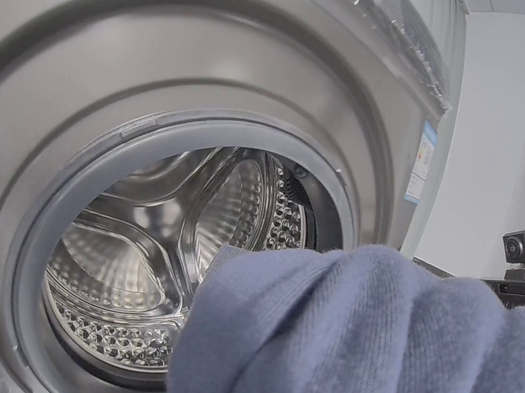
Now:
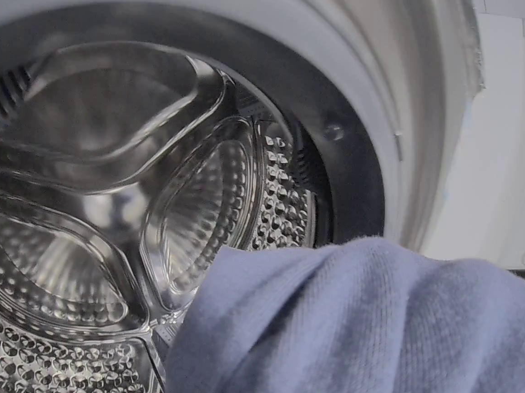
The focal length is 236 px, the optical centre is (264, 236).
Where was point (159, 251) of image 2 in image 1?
[191, 250]
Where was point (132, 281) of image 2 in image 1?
[169, 274]
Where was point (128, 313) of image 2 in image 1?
[165, 300]
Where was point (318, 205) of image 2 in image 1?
[306, 213]
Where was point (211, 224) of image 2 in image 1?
[233, 228]
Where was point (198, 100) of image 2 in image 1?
hidden
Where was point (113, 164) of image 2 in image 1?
[157, 182]
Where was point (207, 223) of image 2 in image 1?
[229, 227]
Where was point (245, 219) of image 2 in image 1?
[260, 223]
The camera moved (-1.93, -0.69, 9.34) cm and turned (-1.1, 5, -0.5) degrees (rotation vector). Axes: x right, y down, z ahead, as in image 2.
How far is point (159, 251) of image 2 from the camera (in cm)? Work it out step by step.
Match in image 1: (191, 250)
Lens distortion: too large to triangulate
Depth by eye ~ 35.8 cm
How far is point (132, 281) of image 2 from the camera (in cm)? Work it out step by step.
Match in image 1: (169, 274)
Lens distortion: too large to triangulate
Depth by eye ~ 34.6 cm
